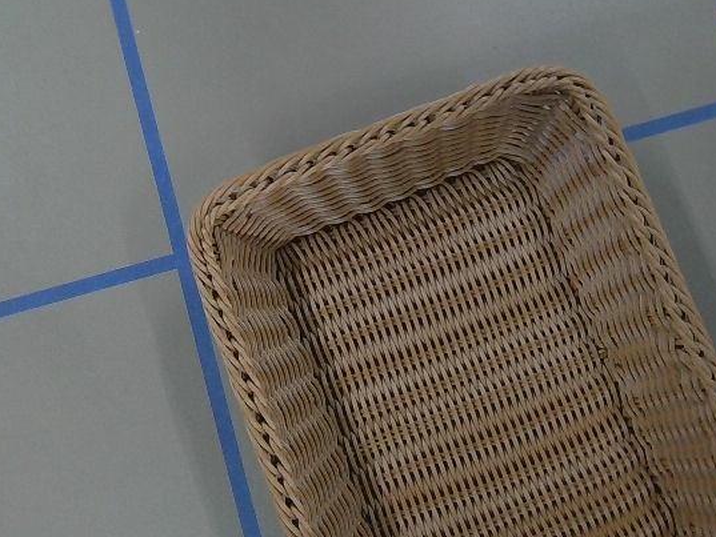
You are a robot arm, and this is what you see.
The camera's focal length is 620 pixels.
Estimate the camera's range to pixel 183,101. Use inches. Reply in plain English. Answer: Pixel 183,101 appears at a camera distance of 16.5 inches.
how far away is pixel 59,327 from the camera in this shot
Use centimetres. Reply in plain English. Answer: Pixel 59,327 lies at roughly 40.2 centimetres from the camera.
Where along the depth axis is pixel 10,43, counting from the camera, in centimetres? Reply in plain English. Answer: Measured from the camera, pixel 10,43 is 42.6 centimetres away.
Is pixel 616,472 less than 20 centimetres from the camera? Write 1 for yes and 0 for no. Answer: 0
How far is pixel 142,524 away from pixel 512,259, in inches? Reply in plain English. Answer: Taking depth into account, pixel 142,524 and pixel 512,259 are 11.1 inches apart.
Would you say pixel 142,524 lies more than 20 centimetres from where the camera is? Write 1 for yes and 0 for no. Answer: 1
